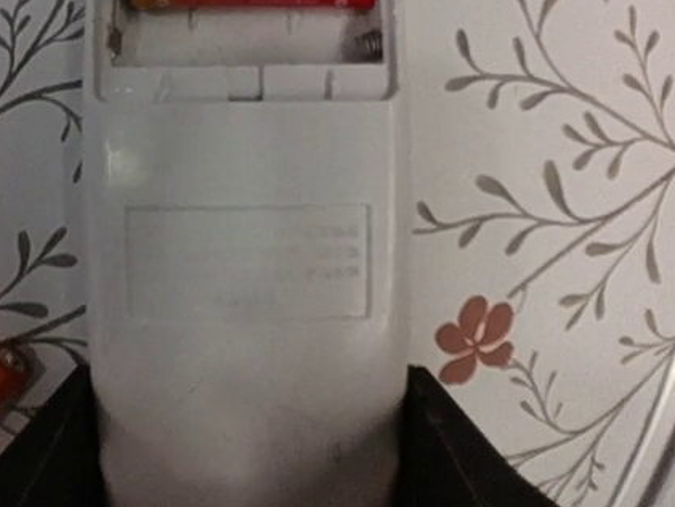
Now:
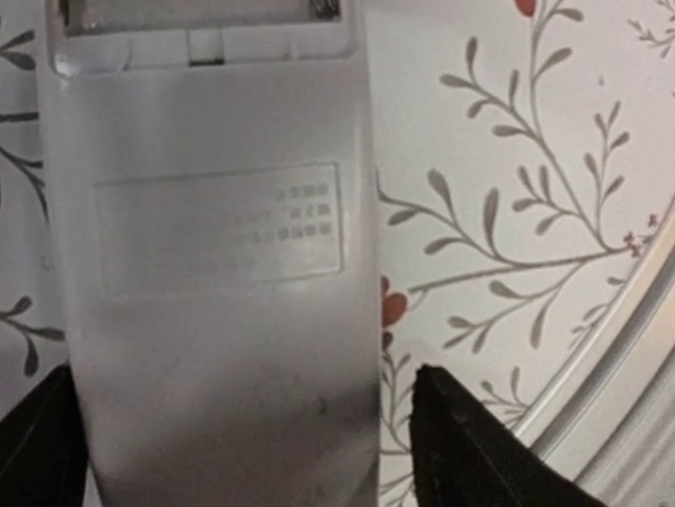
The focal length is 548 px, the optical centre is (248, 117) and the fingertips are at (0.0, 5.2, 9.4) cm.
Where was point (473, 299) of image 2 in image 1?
[575, 271]
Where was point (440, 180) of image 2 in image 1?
[490, 182]
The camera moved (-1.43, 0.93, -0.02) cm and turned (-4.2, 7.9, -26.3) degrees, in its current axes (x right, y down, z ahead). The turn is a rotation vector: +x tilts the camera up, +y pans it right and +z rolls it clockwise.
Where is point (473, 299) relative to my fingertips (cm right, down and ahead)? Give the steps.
In image 1: (575, 271)
Lens distortion: too large to triangulate
Depth by eye ~ 10.9 cm
Right of the camera ~ 5.0 cm
Down from the camera ~ 4.0 cm
From the fingertips = (right, down, depth) - fingertips = (5.0, 4.0, 10.9) - (0.0, 5.2, 9.4) = (5.0, -1.2, 1.5) cm
Between the fingers? no
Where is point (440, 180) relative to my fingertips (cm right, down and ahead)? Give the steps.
In image 1: (490, 182)
Lens distortion: significant, but it mostly cancels in the depth
With the camera's turn undone = (490, 182) rotated by (4.2, -7.9, 26.3) degrees = (363, 219)
Shift in x = 363 - 440 = -77 px
Pixels from centre = 363 - 248 = 115 px
Depth = (focal length * move right - pixels from centre * move ahead) / shift = (548 * (-1.43) - 115 * (-0.02)) / (-77) = (-783.64 - (-2.3)) / (-77) = -781.34 / (-77) = 10.1 cm
Right of the camera = (x - centre x) * depth / focal length = (440 - 248) * 10.1 / 548 = 3.5 cm
Down from the camera = (y - centre y) * depth / focal length = (180 - 117) * 10.1 / 548 = 1.2 cm
From the fingertips = (right, down, depth) - fingertips = (3.5, 1.2, 10.1) - (0.0, 5.2, 9.4) = (3.5, -4.0, 0.7) cm
Between the fingers? no
